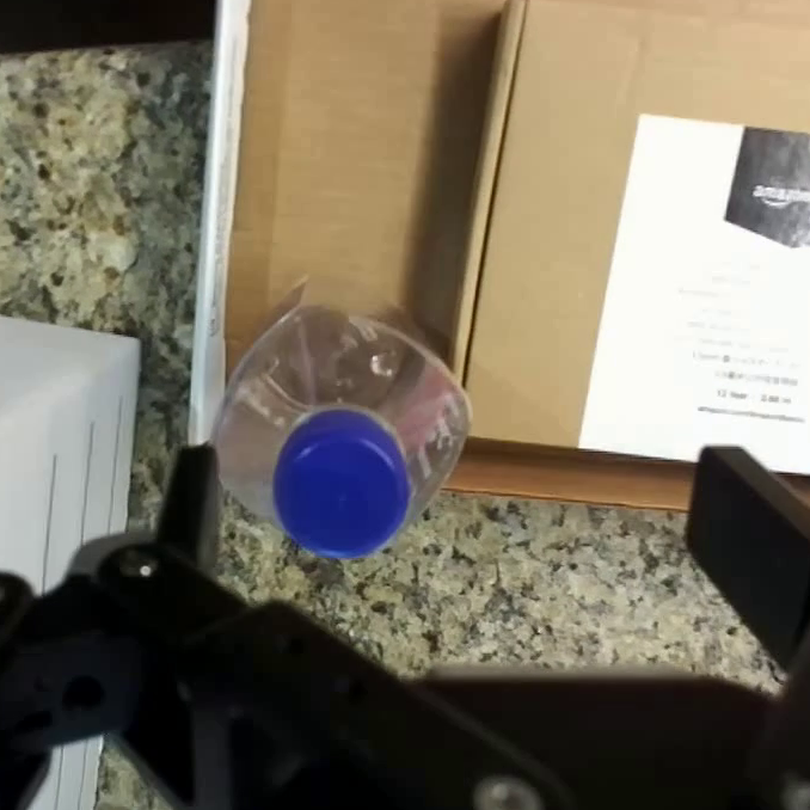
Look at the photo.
lens-to-bottle near column 343, row 478 distance:
7 inches
Euclidean distance the bottle near column 343, row 478 to the flat carton near column 781, row 312:
9 inches
